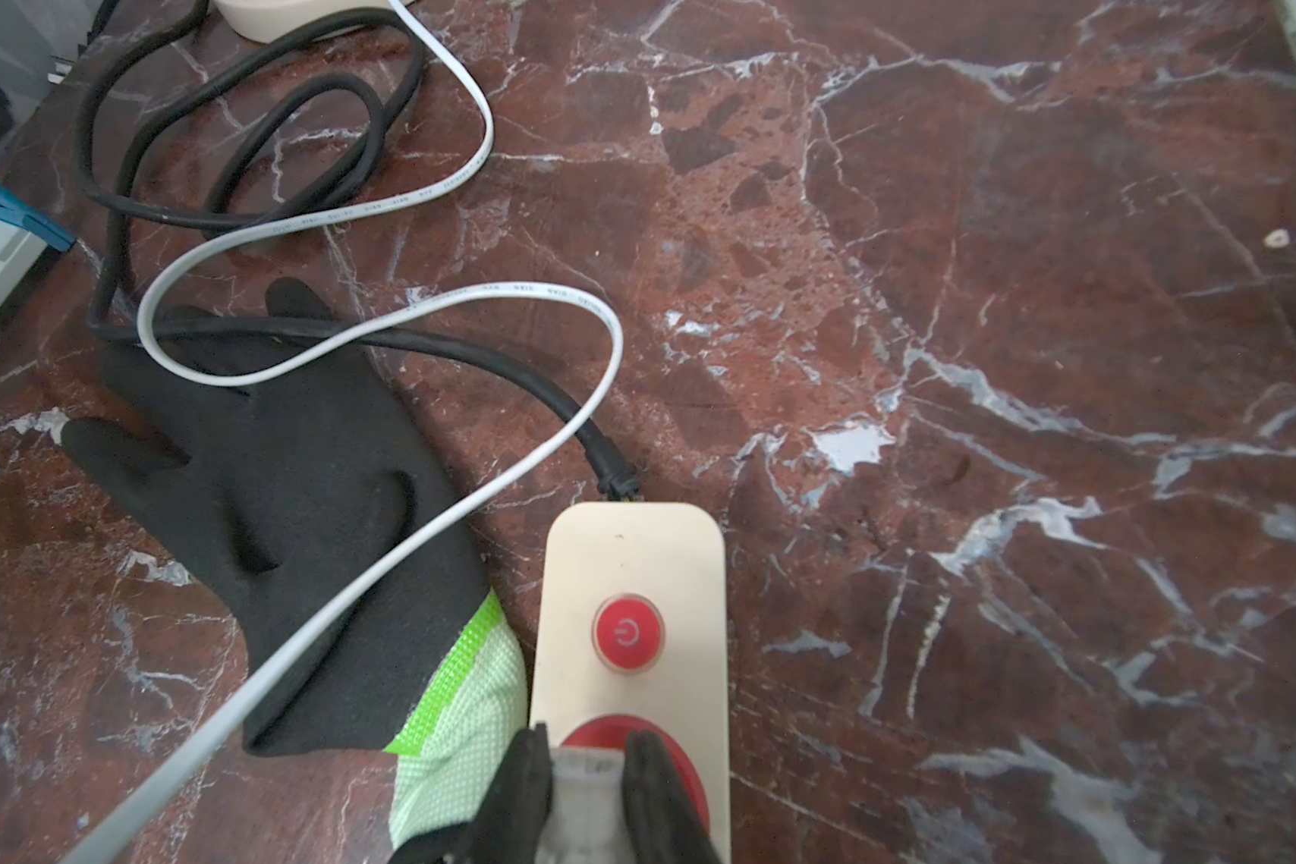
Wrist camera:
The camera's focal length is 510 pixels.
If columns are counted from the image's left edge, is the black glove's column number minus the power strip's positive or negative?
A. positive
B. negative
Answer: B
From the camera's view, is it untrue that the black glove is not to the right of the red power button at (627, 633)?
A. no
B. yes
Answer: A
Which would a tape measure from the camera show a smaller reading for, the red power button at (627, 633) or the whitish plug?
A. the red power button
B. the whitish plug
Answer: B
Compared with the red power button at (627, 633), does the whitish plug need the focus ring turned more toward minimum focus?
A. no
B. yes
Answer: B
